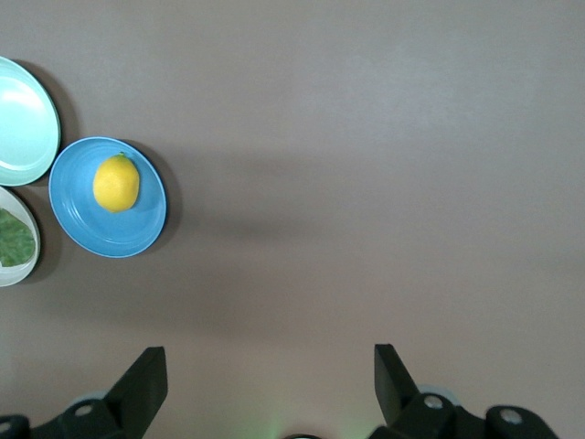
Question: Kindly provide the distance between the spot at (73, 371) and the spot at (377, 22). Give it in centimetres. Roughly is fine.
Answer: 82

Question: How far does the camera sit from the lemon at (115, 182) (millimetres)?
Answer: 516

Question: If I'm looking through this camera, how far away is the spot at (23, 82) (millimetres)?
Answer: 544

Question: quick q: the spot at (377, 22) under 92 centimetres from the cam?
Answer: Yes.

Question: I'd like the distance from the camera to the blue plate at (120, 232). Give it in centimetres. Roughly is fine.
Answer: 59

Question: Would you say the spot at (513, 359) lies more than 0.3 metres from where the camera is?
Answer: Yes.

